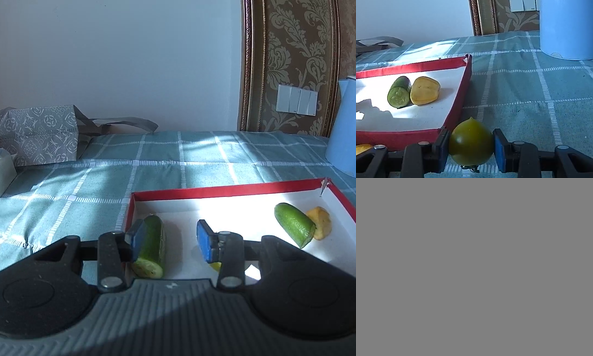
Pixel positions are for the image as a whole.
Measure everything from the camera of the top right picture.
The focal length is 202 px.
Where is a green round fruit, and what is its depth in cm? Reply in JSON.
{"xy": [471, 141], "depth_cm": 11.9}
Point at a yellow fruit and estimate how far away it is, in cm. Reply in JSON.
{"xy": [424, 90], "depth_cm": 28.6}
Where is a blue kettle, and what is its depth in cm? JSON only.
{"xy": [576, 5], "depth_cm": 32.1}
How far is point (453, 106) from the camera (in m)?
0.213
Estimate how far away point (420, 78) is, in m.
0.299
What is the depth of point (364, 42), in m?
0.658
